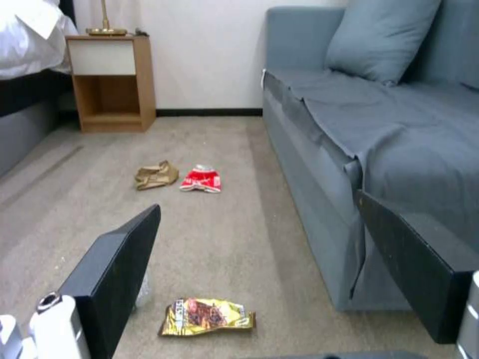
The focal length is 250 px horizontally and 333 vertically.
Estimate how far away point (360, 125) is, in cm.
54.8
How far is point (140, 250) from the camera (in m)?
0.10
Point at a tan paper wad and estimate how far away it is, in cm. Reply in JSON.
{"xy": [155, 175], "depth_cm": 102.3}
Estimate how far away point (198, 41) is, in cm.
174.5
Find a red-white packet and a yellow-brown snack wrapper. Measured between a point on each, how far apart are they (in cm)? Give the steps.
Red-white packet: pixel (201, 180), depth ≈ 103.8 cm
Yellow-brown snack wrapper: pixel (206, 316), depth ≈ 54.0 cm
Offset across the image ≈ 23.6 cm
Depth offset = 103.8 − 54.0 = 49.8 cm
Distance = √(offset across the image² + depth offset²) = √(23.6² + 49.8²) = 55.1 cm
